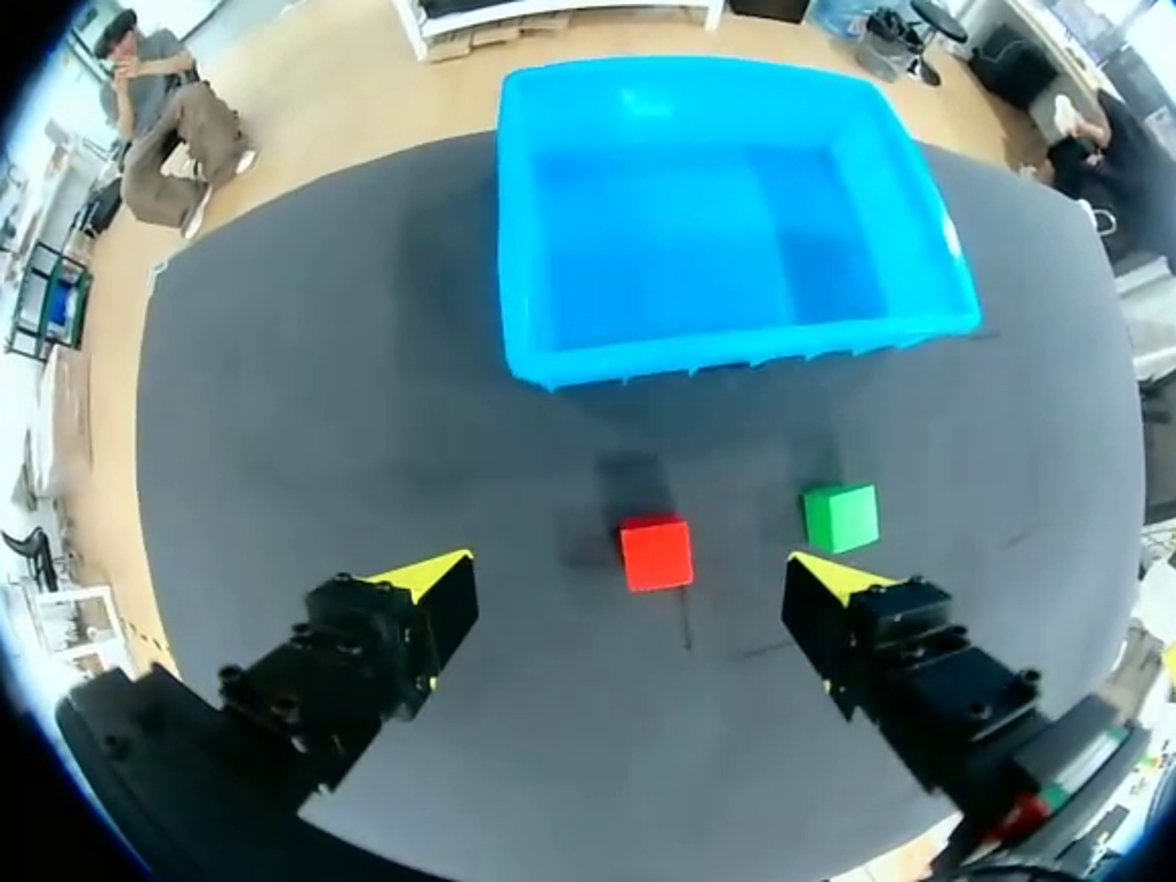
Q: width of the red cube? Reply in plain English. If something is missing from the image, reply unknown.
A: About 31 mm.
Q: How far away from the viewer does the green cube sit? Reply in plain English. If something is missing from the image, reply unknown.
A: It's about 187 mm away.
